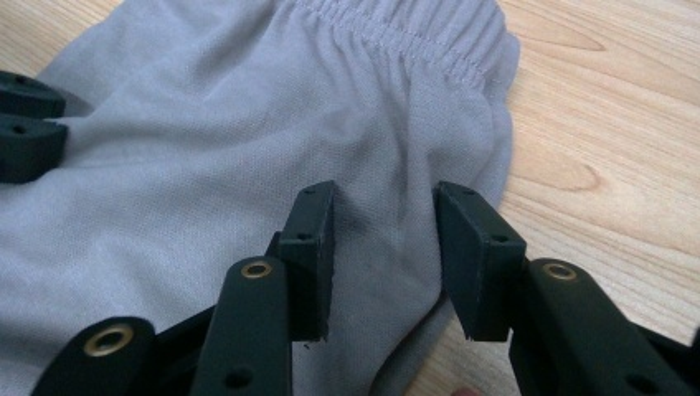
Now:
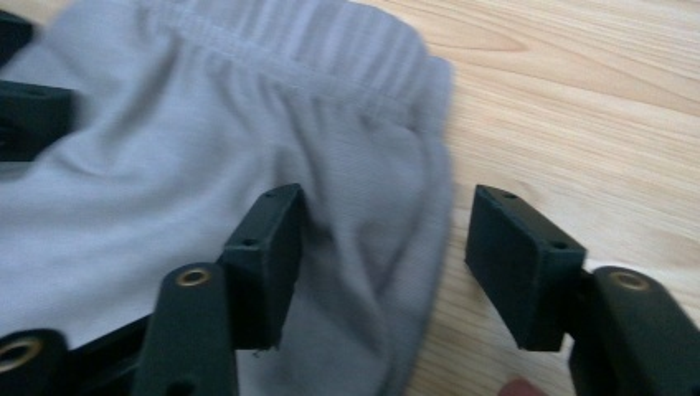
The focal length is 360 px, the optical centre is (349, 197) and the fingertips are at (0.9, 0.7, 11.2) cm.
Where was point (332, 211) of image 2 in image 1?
[410, 153]
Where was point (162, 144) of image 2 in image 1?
[253, 82]
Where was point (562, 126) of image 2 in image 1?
[632, 122]
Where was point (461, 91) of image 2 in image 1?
[537, 78]
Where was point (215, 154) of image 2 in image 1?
[302, 97]
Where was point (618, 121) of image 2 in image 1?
[690, 125]
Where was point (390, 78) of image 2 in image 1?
[471, 45]
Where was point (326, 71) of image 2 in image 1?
[412, 33]
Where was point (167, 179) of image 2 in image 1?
[257, 113]
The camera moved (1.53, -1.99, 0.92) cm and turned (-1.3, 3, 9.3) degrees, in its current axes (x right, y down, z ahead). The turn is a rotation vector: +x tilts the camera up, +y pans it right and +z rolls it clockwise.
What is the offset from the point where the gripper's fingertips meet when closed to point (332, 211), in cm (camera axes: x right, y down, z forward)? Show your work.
Match in image 1: (410, 153)
Lens distortion: small
Corrected for the turn = (410, 153) rotated by (1.3, -3, -9.3) degrees = (382, 137)
Disparity in y = 137 - 211 = -74 px
Pixels from centre = 137 - 197 = -60 px
Depth = (focal length * move down - pixels from centre * move ahead) / disparity = (360 * (-1.99) - (-60) * 0.92) / (-74) = (-716.4 - (-55.2)) / (-74) = -661.2 / (-74) = 8.9 cm
Right of the camera = (x - centre x) * depth / focal length = (332 - 349) * 8.9 / 360 = -0.4 cm
Down from the camera = (y - centre y) * depth / focal length = (211 - 197) * 8.9 / 360 = 0.3 cm
Offset = (right, down, depth) - fingertips = (-0.4, 0.3, 8.9) - (0.9, 0.7, 11.2) = (-1.3, -0.4, -2.3) cm
Between the fingers? yes
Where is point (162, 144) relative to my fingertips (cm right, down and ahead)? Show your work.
Match in image 1: (253, 82)
Lens distortion: small
Corrected for the turn = (253, 82) rotated by (1.3, -3, -9.3) degrees = (213, 90)
Disparity in y = 90 - 144 = -54 px
Pixels from centre = 90 - 197 = -107 px
Depth = (focal length * move down - pixels from centre * move ahead) / disparity = (360 * (-1.99) - (-107) * 0.92) / (-54) = (-716.4 - (-98.44)) / (-54) = -617.96 / (-54) = 11.4 cm
Right of the camera = (x - centre x) * depth / focal length = (162 - 349) * 11.4 / 360 = -5.9 cm
Down from the camera = (y - centre y) * depth / focal length = (144 - 197) * 11.4 / 360 = -1.7 cm
Offset = (right, down, depth) - fingertips = (-5.9, -1.7, 11.4) - (0.9, 0.7, 11.2) = (-6.8, -2.4, 0.2) cm
Between the fingers? no
